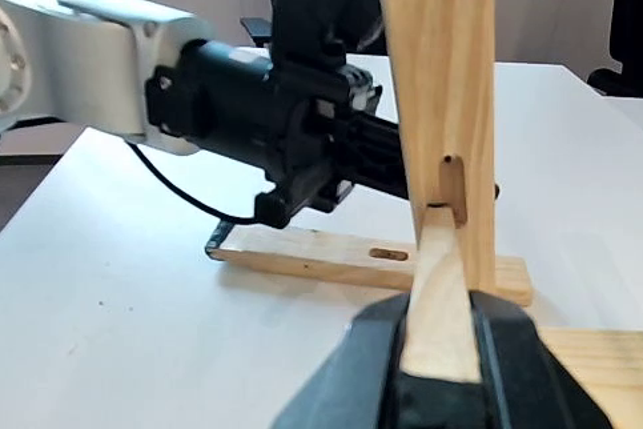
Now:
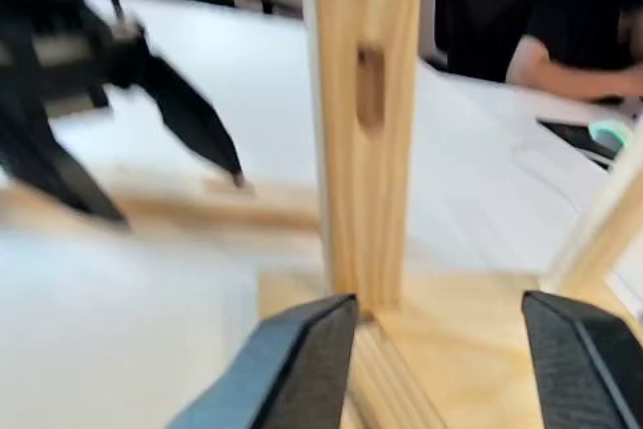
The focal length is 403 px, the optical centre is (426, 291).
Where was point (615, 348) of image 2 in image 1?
on the gripper
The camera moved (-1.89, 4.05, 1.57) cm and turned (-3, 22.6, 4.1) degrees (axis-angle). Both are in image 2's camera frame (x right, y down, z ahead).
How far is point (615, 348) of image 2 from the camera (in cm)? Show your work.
Same point in image 1: it moves with the camera, so can't triangulate
Depth ≈ 6.7 cm
